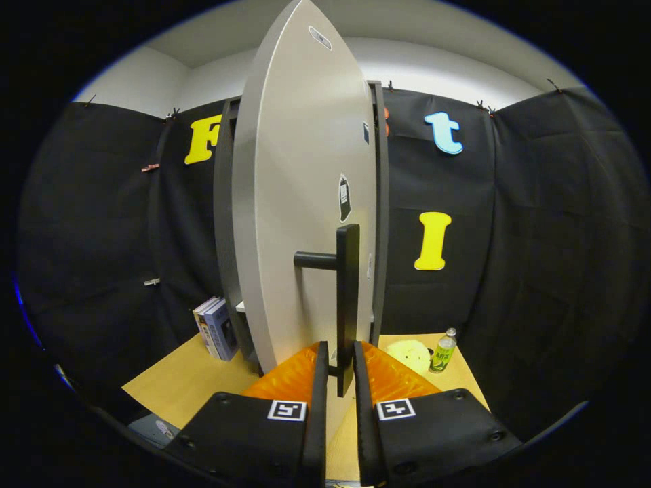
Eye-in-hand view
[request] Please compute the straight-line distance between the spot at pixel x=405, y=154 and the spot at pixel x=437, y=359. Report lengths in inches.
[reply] 38.4
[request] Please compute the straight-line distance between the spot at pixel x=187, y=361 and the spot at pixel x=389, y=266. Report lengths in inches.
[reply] 40.0
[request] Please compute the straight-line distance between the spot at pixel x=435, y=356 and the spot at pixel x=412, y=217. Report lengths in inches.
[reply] 26.5
